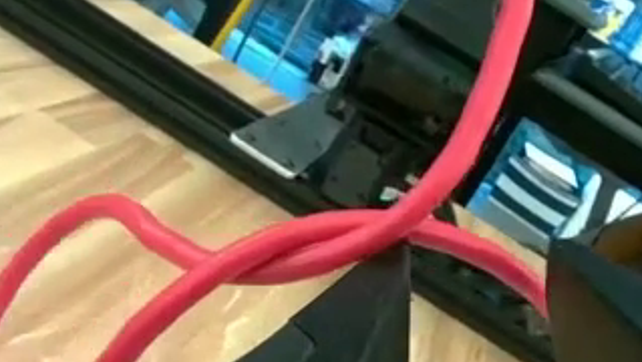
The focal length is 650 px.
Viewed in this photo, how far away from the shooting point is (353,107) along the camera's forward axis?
413 mm

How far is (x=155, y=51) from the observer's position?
0.50m

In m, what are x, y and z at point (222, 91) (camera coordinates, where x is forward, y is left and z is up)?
(0.499, 0.072, 0.067)

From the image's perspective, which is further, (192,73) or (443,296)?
(192,73)

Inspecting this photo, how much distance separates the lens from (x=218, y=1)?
220.2 centimetres

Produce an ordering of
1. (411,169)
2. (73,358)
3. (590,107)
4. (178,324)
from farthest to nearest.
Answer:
(590,107) > (411,169) > (178,324) > (73,358)

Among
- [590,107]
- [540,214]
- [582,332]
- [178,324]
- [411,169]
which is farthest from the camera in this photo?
[540,214]

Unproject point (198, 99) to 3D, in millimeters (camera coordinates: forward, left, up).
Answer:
(479, 86, 59)

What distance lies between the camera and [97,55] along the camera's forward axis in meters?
0.47

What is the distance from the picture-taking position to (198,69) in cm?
54.5

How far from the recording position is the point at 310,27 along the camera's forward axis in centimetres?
320.7

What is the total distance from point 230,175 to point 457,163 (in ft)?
1.16

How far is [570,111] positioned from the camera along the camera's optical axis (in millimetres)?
729

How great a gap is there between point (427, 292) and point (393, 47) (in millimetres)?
161

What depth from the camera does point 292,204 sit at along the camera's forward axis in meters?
0.44

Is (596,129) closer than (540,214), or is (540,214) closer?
(596,129)

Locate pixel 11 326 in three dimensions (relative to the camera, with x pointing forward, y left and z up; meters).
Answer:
(0.269, 0.118, -0.056)

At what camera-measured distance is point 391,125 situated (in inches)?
15.97

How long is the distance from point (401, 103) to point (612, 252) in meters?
0.95

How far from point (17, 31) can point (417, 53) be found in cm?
27.9

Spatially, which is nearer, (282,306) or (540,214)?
(282,306)

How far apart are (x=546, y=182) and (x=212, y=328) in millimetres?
2707

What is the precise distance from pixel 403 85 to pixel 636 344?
31.8cm
